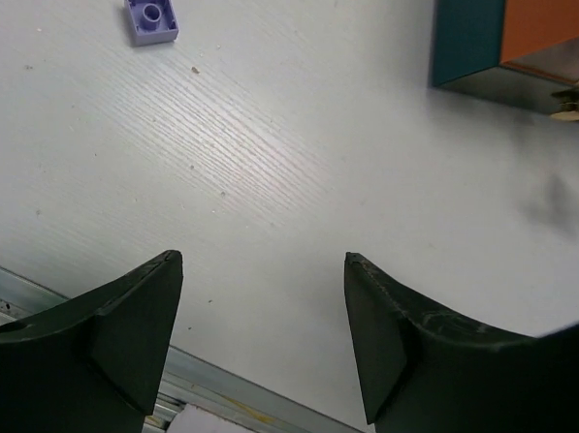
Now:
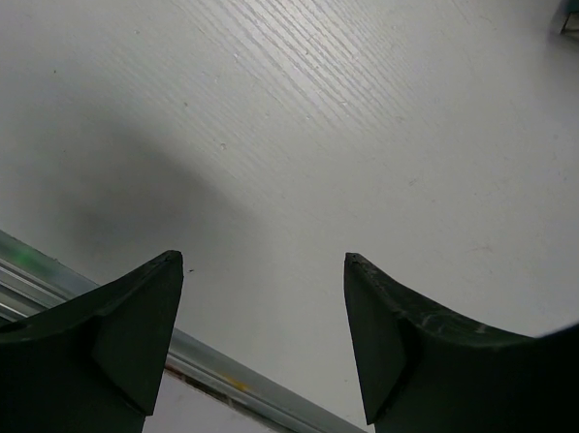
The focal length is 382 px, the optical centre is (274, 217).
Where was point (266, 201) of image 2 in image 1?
[258, 234]
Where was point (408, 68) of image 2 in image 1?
[338, 123]
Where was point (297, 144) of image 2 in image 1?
[273, 186]
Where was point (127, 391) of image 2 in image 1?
on the gripper
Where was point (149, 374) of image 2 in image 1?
on the gripper
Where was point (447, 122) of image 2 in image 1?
[374, 156]
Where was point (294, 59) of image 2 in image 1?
[261, 126]
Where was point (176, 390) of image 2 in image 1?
[207, 430]
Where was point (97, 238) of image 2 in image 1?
hidden
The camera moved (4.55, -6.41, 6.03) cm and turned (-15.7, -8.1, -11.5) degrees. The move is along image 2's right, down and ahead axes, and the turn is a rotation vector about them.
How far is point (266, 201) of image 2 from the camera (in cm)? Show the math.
In image 1: (258, 234)
Lens distortion: small
Without the rotation = (258, 234) rotated by (15.7, 8.1, 11.5) degrees = (320, 130)
Shift in y = 130 − 201 = -71 px
Pixels from centre = 130 − 217 = -87 px
Depth = (focal length × move down − pixels from centre × move ahead) / shift = (382 × (-6.41) − (-87) × 6.03) / (-71) = (-2448.62 − (-524.61)) / (-71) = -1924.01 / (-71) = 27.1 cm
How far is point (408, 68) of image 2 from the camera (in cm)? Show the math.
In image 1: (338, 123)
Lens distortion: small
Without the rotation = (338, 123) rotated by (15.7, 8.1, 11.5) degrees = (438, 18)
Shift in y = 18 − 68 = -50 px
Pixels from centre = 18 − 217 = -199 px
Depth = (focal length × move down − pixels from centre × move ahead) / shift = (382 × (-6.41) − (-199) × 6.03) / (-50) = (-2448.62 − (-1199.97)) / (-50) = -1248.65 / (-50) = 25.0 cm
